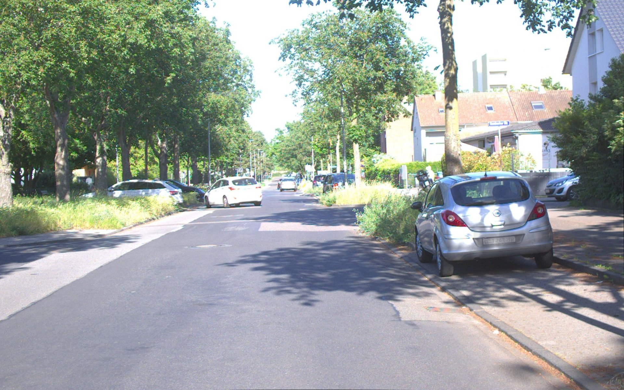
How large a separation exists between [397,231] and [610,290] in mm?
9420

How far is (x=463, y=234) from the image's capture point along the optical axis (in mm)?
16019

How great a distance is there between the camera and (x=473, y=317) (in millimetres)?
12344

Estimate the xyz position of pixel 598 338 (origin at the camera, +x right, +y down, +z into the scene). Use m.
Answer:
(2.62, 1.33, 10.13)

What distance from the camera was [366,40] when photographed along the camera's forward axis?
51271 millimetres

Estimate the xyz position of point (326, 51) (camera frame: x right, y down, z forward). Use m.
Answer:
(0.74, -6.33, 50.85)

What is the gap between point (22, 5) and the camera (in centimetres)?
2888

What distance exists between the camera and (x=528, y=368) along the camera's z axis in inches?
351

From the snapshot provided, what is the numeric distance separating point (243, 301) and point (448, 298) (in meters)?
2.65

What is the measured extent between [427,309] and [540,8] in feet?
44.8

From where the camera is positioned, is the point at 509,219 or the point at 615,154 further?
the point at 615,154

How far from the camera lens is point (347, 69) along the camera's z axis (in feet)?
161

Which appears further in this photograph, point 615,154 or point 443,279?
point 615,154

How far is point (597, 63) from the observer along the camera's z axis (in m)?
58.8

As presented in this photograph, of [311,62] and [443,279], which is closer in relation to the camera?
[443,279]

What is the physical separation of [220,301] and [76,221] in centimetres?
2148

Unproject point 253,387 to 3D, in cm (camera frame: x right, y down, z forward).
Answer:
(-41, 140, 800)

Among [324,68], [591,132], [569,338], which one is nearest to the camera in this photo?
[569,338]

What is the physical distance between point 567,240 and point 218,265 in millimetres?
6246

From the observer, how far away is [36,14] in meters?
30.3

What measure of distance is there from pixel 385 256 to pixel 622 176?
12.8m

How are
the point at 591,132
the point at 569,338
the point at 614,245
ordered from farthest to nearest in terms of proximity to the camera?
the point at 591,132
the point at 614,245
the point at 569,338

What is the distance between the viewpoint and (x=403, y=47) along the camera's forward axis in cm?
5148
